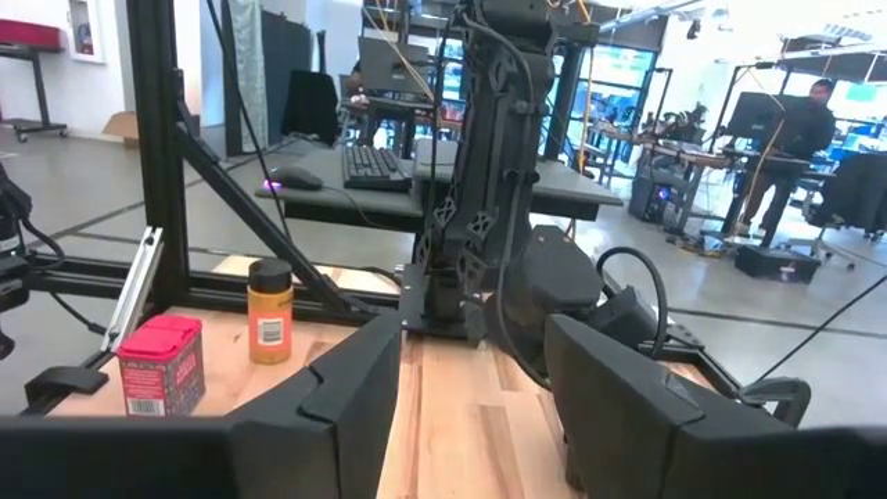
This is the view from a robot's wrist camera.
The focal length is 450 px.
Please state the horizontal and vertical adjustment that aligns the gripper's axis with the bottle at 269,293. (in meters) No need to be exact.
left: 0.19, then down: 0.15
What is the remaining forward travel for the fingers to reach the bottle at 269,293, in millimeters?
336
